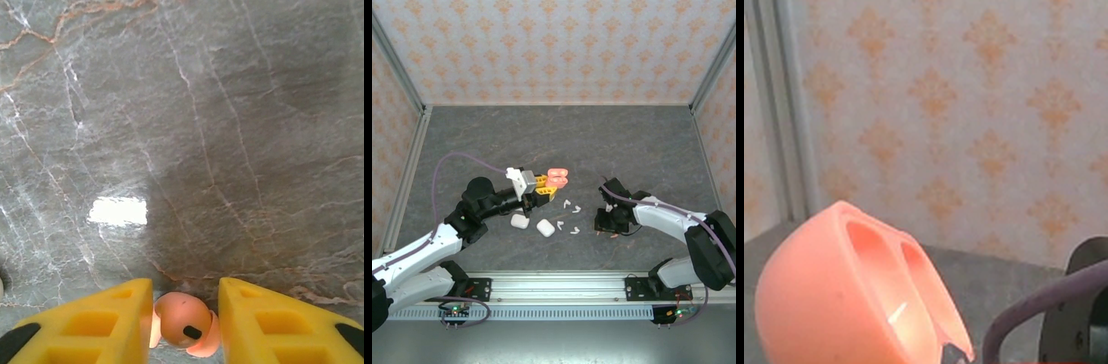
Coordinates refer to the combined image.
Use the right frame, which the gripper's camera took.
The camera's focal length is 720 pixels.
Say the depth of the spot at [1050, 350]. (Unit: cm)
26.7 cm

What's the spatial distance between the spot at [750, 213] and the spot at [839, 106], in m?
0.168 m

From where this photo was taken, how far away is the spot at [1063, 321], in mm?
255 mm

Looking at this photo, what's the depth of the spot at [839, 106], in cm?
87.2 cm

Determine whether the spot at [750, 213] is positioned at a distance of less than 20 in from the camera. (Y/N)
N

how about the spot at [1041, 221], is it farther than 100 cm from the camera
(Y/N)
N

